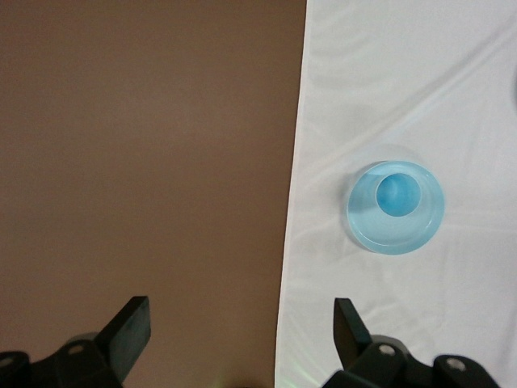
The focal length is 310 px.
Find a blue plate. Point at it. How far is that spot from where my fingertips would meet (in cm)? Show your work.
Where the fingertips would meet: pixel (241, 315), depth ≈ 16.4 cm
Blue plate: pixel (396, 208), depth ≈ 58.4 cm
Forward = object depth − fingertip depth = 58.4 − 16.4 = 42.0 cm
Right of the fingertips ≈ 26.3 cm
Down from the fingertips ≈ -4.2 cm
Total distance = √(forward² + right² + down²) = √(42.0² + 26.3² + (-4.2)²) = 49.7 cm
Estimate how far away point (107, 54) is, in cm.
58.8
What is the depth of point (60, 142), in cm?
61.7
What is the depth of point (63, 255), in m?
0.653
